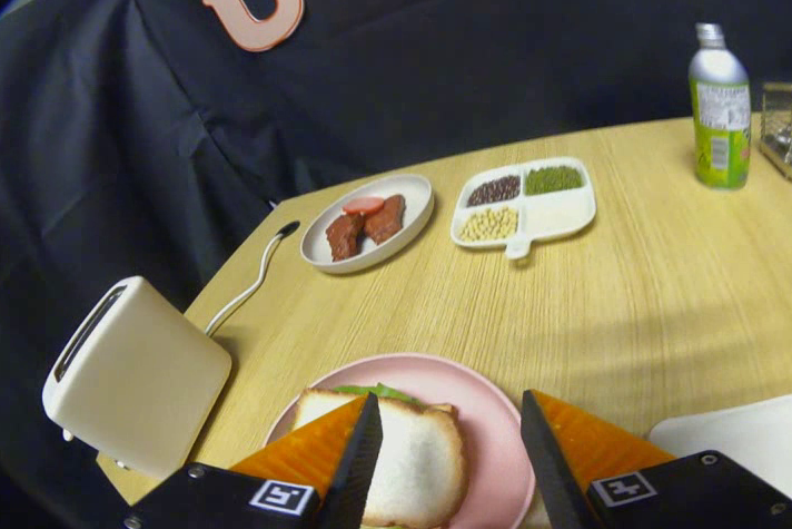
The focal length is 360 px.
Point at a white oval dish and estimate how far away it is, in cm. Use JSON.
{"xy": [368, 222], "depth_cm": 49.1}
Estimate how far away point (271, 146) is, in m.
0.923
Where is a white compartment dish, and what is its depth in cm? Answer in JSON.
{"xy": [524, 202], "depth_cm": 39.5}
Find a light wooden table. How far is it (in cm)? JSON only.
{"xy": [726, 303], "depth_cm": 21.1}
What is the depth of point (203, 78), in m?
0.770
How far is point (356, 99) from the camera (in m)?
0.704
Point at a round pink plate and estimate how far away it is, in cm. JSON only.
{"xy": [493, 459], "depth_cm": 18.2}
